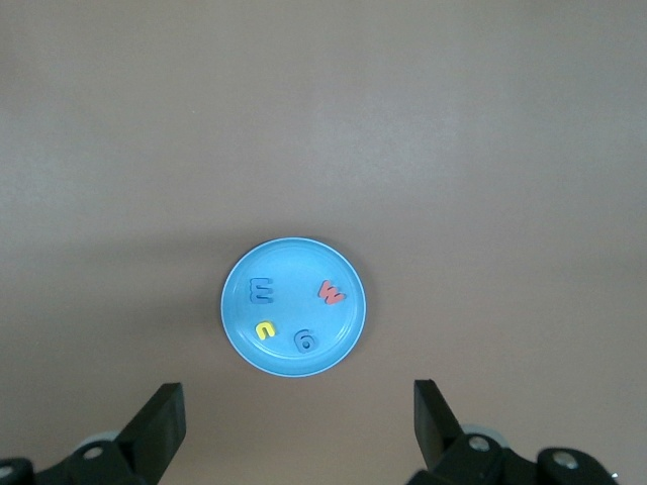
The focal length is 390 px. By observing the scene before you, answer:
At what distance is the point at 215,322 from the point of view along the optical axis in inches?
21.95

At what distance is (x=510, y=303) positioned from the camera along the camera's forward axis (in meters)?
0.57

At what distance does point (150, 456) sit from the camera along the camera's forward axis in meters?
0.12

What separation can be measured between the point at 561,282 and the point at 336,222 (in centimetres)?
34.0

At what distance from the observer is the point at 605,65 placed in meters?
0.52

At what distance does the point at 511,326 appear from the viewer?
57.1 centimetres

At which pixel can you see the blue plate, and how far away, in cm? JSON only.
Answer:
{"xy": [294, 261], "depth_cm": 54.4}

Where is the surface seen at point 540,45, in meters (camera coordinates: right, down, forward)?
(0.287, -0.265, 0.517)

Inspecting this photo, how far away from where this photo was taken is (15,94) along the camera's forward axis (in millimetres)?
508

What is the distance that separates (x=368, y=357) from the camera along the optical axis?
0.57 meters

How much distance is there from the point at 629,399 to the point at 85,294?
0.82m

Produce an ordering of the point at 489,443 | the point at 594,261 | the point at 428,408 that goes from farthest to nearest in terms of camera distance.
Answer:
the point at 594,261 → the point at 428,408 → the point at 489,443

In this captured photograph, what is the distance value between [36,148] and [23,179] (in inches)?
1.84

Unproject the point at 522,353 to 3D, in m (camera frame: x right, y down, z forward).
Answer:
(0.292, 0.162, 0.578)

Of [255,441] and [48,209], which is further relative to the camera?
[255,441]

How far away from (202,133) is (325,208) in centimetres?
19.2

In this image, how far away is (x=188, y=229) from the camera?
538 millimetres

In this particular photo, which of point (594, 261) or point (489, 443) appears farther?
point (594, 261)
